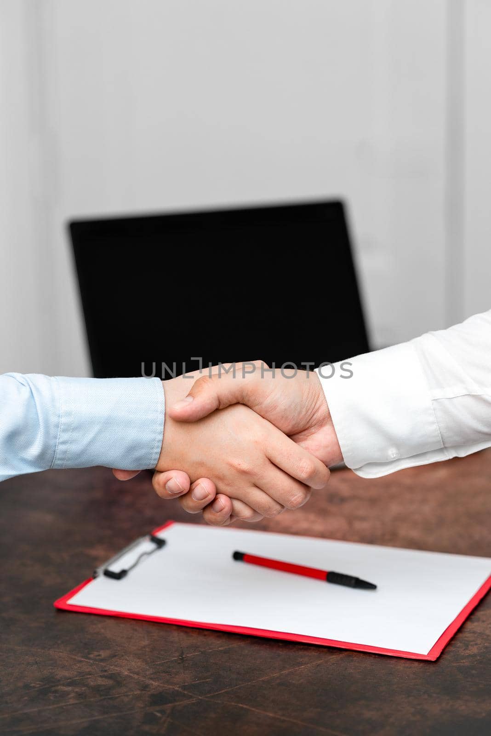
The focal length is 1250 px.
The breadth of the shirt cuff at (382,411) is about 9.2 centimetres.
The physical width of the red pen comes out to 0.9 centimetres.
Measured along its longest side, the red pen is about 12.7 centimetres.
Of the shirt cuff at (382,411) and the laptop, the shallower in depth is the shirt cuff.
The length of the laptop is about 32.7 centimetres.
